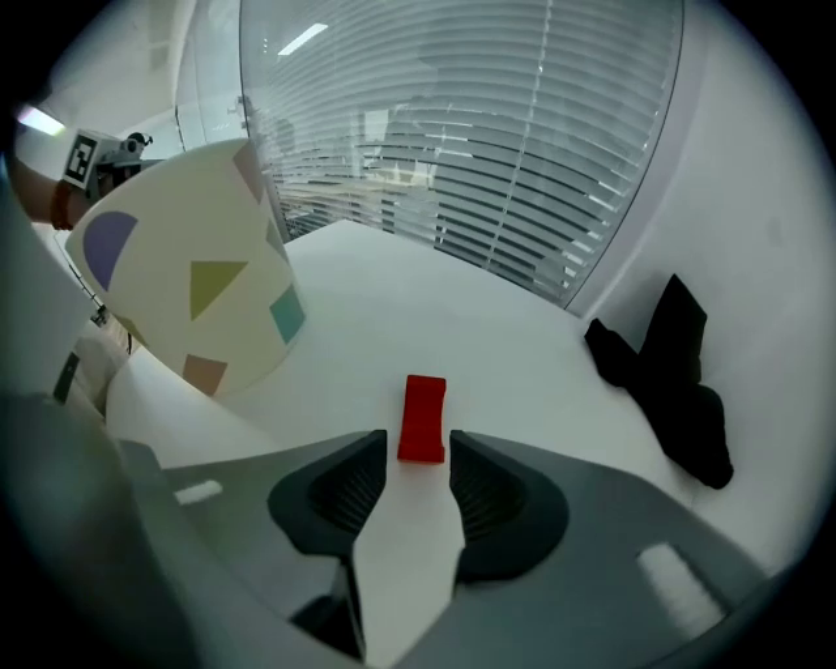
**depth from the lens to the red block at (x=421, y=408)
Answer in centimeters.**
That's 14.8 cm.

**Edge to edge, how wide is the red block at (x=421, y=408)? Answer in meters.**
That'd be about 0.029 m.

